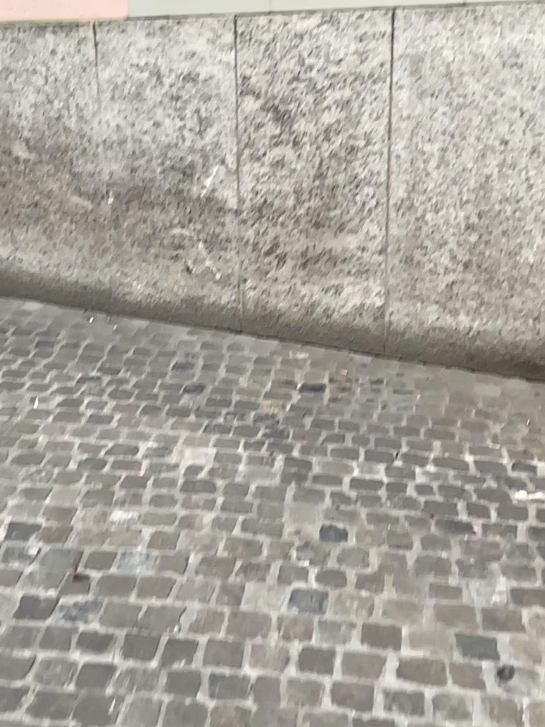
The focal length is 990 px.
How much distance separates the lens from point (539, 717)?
2070 mm

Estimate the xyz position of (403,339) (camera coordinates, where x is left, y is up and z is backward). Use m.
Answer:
(-0.52, 0.10, -3.98)

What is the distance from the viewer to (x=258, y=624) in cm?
235

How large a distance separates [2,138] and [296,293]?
1.50 m

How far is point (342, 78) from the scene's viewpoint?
3778 millimetres

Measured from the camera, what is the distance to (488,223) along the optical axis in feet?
12.3

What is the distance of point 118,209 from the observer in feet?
14.0

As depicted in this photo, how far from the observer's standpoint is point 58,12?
161 inches

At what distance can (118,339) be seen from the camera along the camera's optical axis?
4.06m

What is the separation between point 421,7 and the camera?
361 centimetres

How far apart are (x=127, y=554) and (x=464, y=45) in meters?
2.20

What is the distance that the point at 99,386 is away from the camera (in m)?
3.62

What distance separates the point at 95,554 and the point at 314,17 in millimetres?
2235

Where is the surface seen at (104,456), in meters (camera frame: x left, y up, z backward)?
(0.53, -0.29, -3.12)

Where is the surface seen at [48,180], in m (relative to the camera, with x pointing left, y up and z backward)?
(0.99, 0.80, -4.33)

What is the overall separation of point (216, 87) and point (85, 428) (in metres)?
1.52
